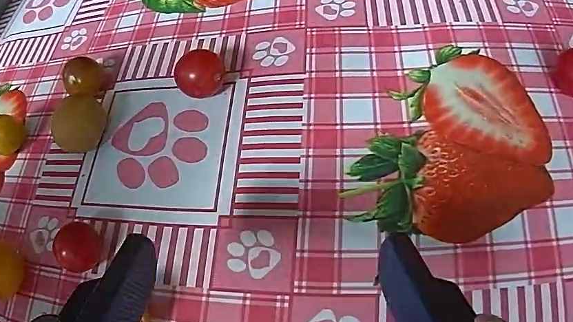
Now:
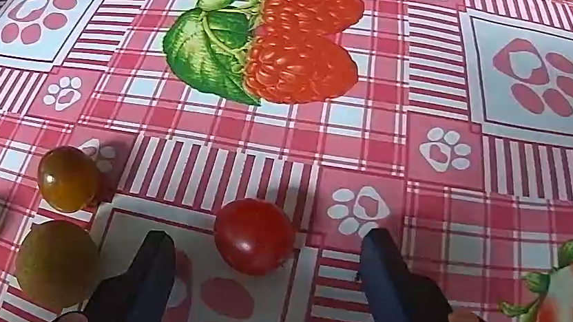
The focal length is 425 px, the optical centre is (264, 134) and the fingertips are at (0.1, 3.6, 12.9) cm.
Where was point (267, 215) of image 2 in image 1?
[205, 55]
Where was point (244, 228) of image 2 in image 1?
[190, 66]
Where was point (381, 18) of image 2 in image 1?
out of view
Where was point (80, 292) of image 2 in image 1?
[97, 141]
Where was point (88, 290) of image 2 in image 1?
[102, 140]
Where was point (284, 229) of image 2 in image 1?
[218, 62]
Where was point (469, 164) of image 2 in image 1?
[354, 12]
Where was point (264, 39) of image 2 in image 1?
out of view
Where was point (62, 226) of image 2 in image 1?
[84, 96]
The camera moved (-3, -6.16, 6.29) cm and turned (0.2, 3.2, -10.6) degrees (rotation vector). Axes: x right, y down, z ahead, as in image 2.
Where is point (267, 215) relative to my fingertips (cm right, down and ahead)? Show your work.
Same point in image 1: (205, 55)
Lens distortion: small
With the camera's turn undone = (205, 55) rotated by (-0.2, -3.2, 10.6) degrees = (196, 44)
Parallax in y = 44 - 215 = -171 px
Pixels from centre = 44 - 134 = -90 px
Depth = (focal length * move down - pixels from centre * move ahead) / parallax = (425 * (-6.16) - (-90) * 6.29) / (-171) = (-2618 - (-566.1)) / (-171) = -2051.9 / (-171) = 12.0 cm
Right of the camera = (x - centre x) * depth / focal length = (267 - 264) * 12.0 / 425 = 0.1 cm
Down from the camera = (y - centre y) * depth / focal length = (215 - 134) * 12.0 / 425 = 2.3 cm
From the fingertips = (right, down, depth) - fingertips = (0.1, 2.3, 12.0) - (0.1, 3.6, 12.9) = (0.0, -1.3, -0.9) cm
If I closed now, would that point be between the fingertips? maybe
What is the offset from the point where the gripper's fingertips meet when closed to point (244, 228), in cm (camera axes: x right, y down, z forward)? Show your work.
Same point in image 1: (190, 66)
Lens distortion: small
With the camera's turn undone = (190, 66) rotated by (-0.2, -3.2, 10.6) degrees = (179, 52)
Parallax in y = 52 - 228 = -176 px
Pixels from centre = 52 - 134 = -82 px
Depth = (focal length * move down - pixels from centre * move ahead) / parallax = (425 * (-6.16) - (-82) * 6.29) / (-176) = (-2618 - (-515.78)) / (-176) = -2102.22 / (-176) = 11.9 cm
Right of the camera = (x - centre x) * depth / focal length = (244 - 264) * 11.9 / 425 = -0.6 cm
Down from the camera = (y - centre y) * depth / focal length = (228 - 134) * 11.9 / 425 = 2.6 cm
From the fingertips = (right, down, depth) - fingertips = (-0.6, 2.6, 11.9) - (0.1, 3.6, 12.9) = (-0.7, -1.0, -1.0) cm
If I closed now, would that point be between the fingertips? maybe
